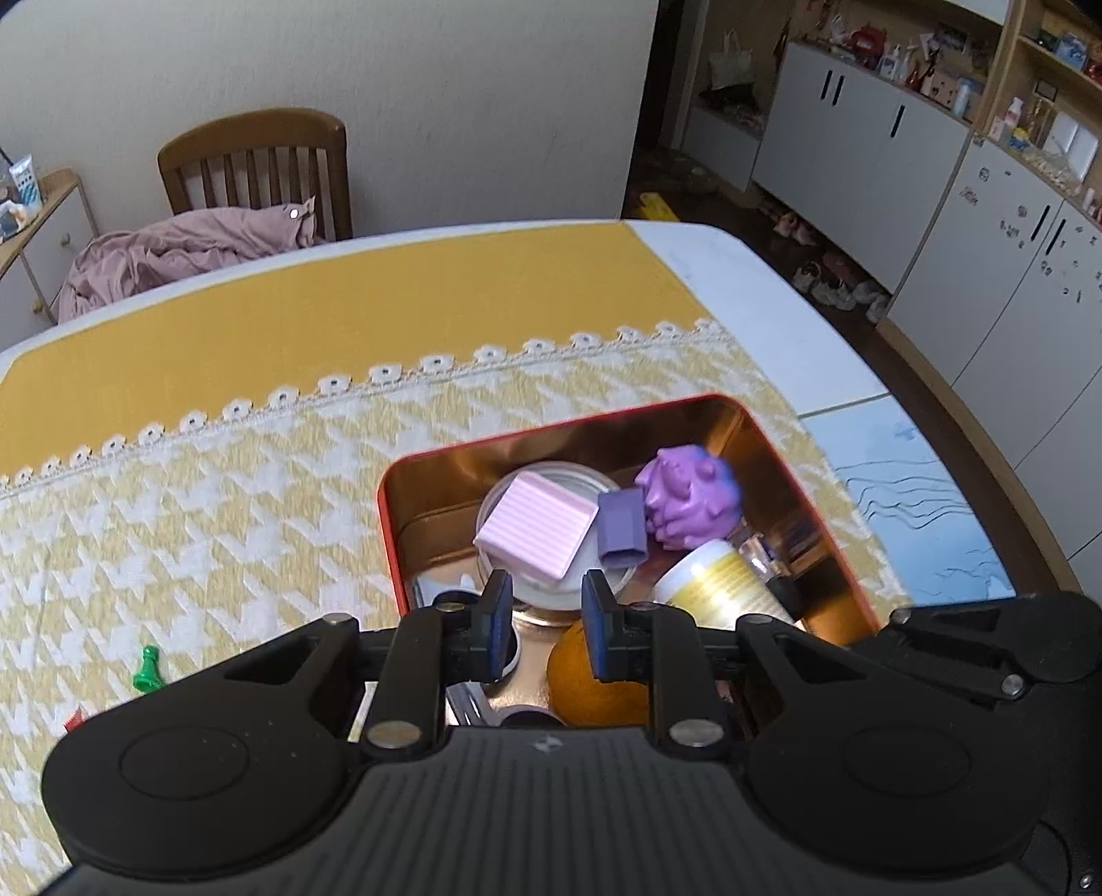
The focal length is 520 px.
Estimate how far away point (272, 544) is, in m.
0.25
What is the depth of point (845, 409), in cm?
36.0
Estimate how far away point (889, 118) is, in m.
1.32
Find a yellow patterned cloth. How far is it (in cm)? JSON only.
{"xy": [204, 542], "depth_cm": 24.3}
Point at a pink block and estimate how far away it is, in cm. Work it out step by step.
Location: (537, 527)
Edge pixels: (495, 507), (578, 549)
Apparent size = sqrt((578 - 495)^2 + (549 - 507)^2) = 93 px
Actual size ≈ 4.1 cm
Distance = focal length * actual size / apparent size = 520 * 4.1 / 93 = 22.9 cm
